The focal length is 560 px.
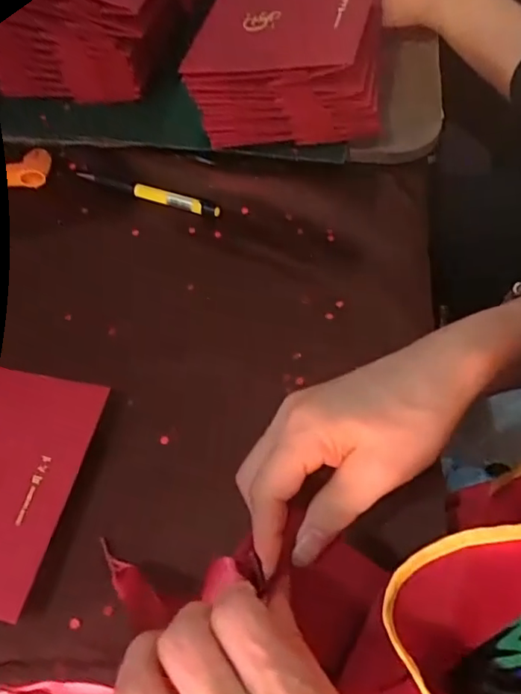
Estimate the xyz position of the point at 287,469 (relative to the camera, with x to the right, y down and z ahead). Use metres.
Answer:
(0.011, 0.051, 0.233)

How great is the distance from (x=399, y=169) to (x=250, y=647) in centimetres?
39.5

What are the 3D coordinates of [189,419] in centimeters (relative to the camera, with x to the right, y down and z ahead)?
(-4.7, 4.8, 36.3)

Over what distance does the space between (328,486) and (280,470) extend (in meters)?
0.025

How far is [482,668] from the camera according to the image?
238 mm

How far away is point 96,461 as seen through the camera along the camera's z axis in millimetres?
342

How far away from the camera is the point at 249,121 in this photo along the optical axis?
446mm

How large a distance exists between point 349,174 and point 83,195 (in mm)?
220

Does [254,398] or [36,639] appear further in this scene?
[254,398]

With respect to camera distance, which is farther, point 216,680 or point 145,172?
point 145,172

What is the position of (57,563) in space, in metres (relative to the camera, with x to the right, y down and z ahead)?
(-0.115, 0.124, 0.317)

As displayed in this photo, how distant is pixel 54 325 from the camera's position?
0.404 meters

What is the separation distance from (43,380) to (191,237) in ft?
0.520

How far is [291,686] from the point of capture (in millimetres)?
180

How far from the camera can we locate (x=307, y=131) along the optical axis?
44.7 centimetres

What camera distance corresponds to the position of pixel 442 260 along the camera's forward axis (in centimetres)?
76.7

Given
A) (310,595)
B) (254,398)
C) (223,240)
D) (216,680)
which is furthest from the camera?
(223,240)

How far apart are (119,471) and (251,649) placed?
0.594 ft

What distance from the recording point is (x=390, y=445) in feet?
0.753

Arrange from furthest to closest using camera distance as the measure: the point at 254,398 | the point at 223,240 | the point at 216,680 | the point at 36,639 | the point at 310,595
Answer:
the point at 223,240 → the point at 254,398 → the point at 36,639 → the point at 310,595 → the point at 216,680

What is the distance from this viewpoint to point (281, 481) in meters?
0.232

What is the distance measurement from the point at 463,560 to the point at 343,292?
231mm

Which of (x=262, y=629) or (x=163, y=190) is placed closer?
(x=262, y=629)
